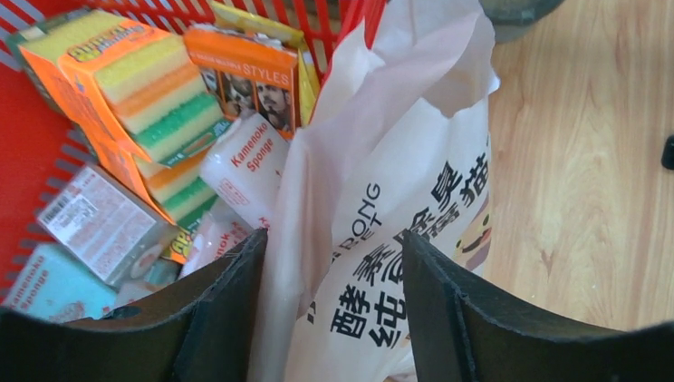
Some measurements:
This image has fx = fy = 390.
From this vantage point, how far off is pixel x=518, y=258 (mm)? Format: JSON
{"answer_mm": 372}
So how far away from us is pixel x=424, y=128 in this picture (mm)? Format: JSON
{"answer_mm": 177}
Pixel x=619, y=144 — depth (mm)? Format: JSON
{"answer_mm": 379}
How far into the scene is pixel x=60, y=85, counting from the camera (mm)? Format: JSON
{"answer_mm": 294}
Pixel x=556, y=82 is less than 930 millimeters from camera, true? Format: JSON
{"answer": true}
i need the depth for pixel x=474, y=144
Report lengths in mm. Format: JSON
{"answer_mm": 202}
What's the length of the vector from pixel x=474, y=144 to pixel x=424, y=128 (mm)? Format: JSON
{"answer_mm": 40}
